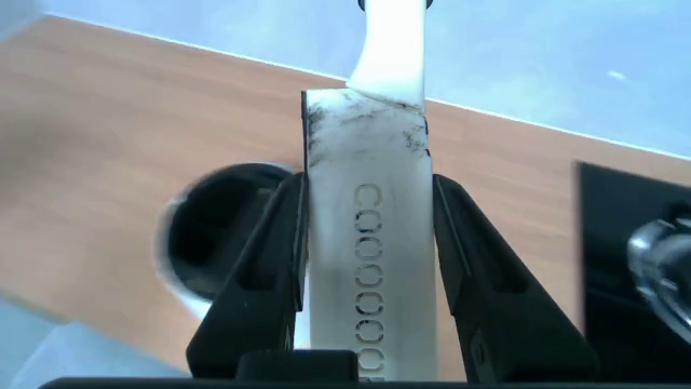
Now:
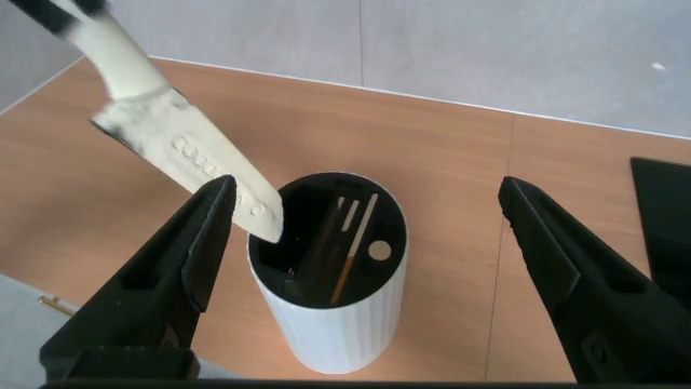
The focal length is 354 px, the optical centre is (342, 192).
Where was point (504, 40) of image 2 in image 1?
[460, 35]
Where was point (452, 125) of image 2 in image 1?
hidden
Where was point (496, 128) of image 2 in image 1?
[450, 123]
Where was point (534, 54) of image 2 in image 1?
[489, 51]
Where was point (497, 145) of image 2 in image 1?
[449, 141]
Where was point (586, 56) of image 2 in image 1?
[538, 58]
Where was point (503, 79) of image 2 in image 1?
[459, 74]
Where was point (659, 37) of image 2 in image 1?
[605, 44]
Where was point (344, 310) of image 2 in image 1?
hidden
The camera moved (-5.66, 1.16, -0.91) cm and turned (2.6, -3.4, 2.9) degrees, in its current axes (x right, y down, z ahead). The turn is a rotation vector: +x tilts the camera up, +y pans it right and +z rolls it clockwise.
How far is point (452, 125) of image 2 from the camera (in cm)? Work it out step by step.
Same point in image 1: hidden, so can't triangulate
Estimated depth ≈ 69.7 cm
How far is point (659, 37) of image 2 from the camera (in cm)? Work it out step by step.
Same point in image 1: (605, 44)
Lens distortion: small
Corrected for the turn = (605, 44) rotated by (-2.6, 3.4, -2.9) degrees = (626, 42)
Disparity in x = 626 − 659 = -33 px
Pixels from centre = 626 − 342 = 284 px
Depth = (focal length × move right − pixels from centre × move ahead) ÷ disparity = (354 × (-5.66) − 284 × (-0.91)) ÷ (-33) = (-2003.64 − (-258.44)) ÷ (-33) = -1745.2 ÷ (-33) = 52.9 cm
